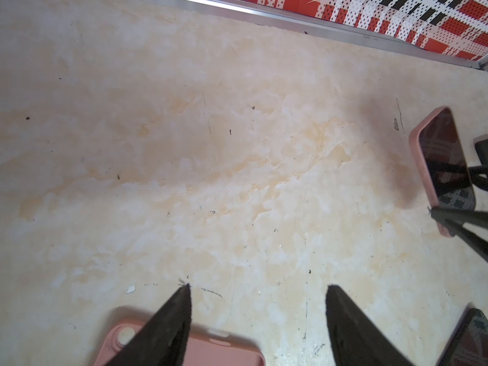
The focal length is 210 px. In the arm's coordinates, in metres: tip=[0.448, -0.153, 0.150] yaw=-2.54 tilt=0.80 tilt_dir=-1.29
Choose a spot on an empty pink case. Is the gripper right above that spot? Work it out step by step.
Empty pink case: at (215, 352)
Spot straight below the gripper: (216, 269)
Gap right in the picture ≈ 0.003 m
Gap up in the picture ≈ -0.072 m
Picture right, in the arm's axes = (cos(yaw), sin(yaw)) = (cos(-2.54), sin(-2.54)) = (-0.824, -0.566)
Picture up, in the arm's axes = (-sin(yaw), cos(yaw)) = (0.566, -0.824)
Move = gap right × picture right + gap up × picture up = 0.003 × (-0.824, -0.566) + (-0.072) × (0.566, -0.824) = (-0.043, 0.058) m
Goal = tip + move = (0.448, -0.153) + (-0.043, 0.058) = (0.405, -0.095) m
Length of the move = √((-0.043)² + 0.058²) = 0.072 m
Lined up (within 0.02 m)? 0.072 ≥ 0.02, so no
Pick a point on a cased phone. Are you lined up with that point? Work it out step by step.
Cased phone: at (443, 165)
Spot straight below the gripper: (216, 269)
Gap right in the picture ≈ 0.251 m
Gap up in the picture ≈ 0.108 m
Picture right, in the arm's axes = (cos(yaw), sin(yaw)) = (cos(-2.54), sin(-2.54)) = (-0.824, -0.566)
Picture up, in the arm's axes = (-sin(yaw), cos(yaw)) = (0.566, -0.824)
Move = gap right × picture right + gap up × picture up = 0.251 × (-0.824, -0.566) + 0.108 × (0.566, -0.824) = (-0.146, -0.231) m
Goal = tip + move = (0.448, -0.153) + (-0.146, -0.231) = (0.302, -0.384) m
Length of the move = √((-0.146)² + (-0.231)²) = 0.273 m
Lined up (within 0.02 m)? 0.273 ≥ 0.02, so no
